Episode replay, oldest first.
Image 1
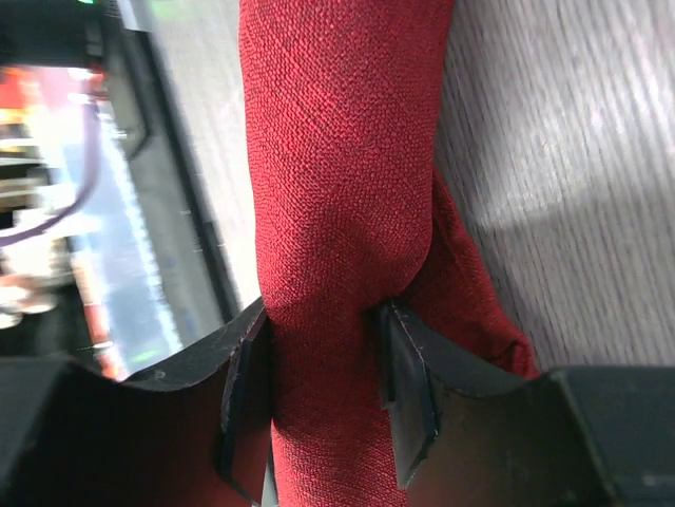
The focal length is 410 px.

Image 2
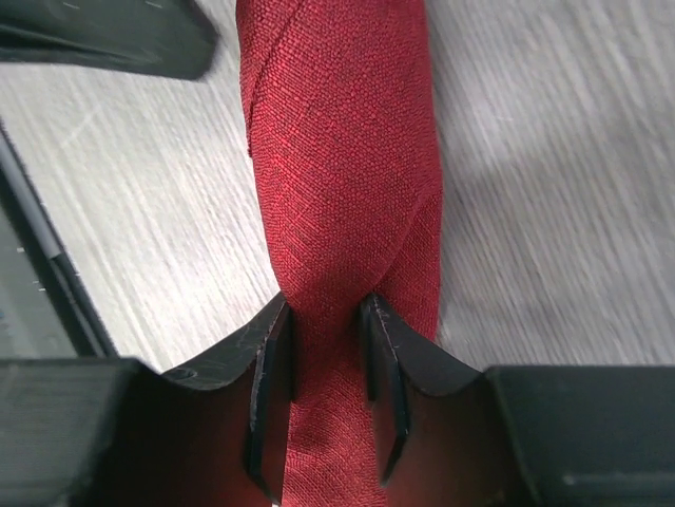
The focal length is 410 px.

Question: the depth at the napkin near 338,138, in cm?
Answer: 10.7 centimeters

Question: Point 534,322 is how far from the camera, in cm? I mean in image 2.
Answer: 14.3 centimeters

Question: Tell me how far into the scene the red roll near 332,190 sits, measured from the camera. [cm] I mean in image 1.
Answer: 9.8 centimeters

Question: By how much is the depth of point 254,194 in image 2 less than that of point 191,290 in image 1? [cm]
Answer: 13.7 centimeters

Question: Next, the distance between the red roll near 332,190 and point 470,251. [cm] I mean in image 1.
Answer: 4.6 centimeters

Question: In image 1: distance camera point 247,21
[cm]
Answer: 9.7 centimeters

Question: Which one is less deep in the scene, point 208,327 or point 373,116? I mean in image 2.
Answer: point 373,116

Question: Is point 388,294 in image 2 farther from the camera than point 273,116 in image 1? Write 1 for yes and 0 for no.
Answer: 1

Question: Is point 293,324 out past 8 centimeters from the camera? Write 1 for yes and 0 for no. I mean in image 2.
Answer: 1

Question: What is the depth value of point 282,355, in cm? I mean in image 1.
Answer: 11.4 centimeters

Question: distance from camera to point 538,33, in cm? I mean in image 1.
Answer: 9.5 centimeters

